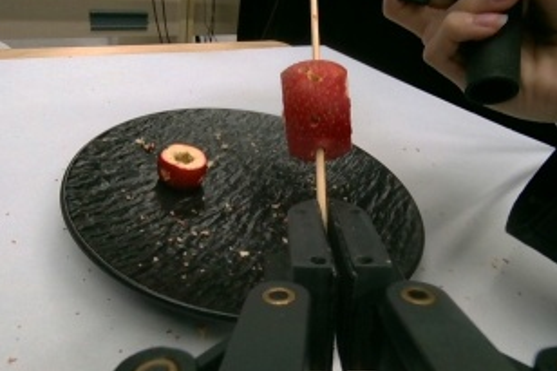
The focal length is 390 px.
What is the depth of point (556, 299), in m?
0.237
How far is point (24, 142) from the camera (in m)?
0.265
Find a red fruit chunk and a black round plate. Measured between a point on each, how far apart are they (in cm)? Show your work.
Red fruit chunk: at (315, 87), depth ≈ 10.4 cm
Black round plate: at (185, 243), depth ≈ 20.0 cm
Offset in the image plane ≈ 7.6 cm
Depth offset = 20.0 - 10.4 = 9.6 cm
Distance = sqrt(offset in the image plane^2 + depth offset^2) = sqrt(7.6^2 + 9.6^2) = 12.2 cm
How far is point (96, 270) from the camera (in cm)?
18.9
